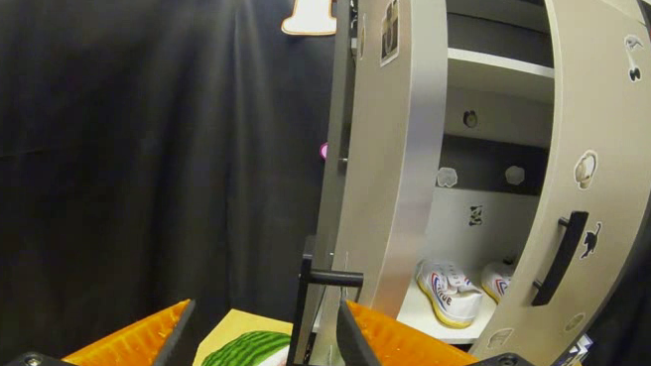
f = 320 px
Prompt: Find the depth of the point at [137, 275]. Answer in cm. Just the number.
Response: 58.4

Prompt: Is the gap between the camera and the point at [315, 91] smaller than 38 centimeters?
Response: no

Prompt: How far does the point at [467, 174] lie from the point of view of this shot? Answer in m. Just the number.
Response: 0.651

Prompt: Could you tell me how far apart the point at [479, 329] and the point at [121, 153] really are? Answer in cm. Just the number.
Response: 75.9

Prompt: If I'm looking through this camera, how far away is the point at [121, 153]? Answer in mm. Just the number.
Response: 517

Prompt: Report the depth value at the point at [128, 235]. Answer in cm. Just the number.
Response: 55.4

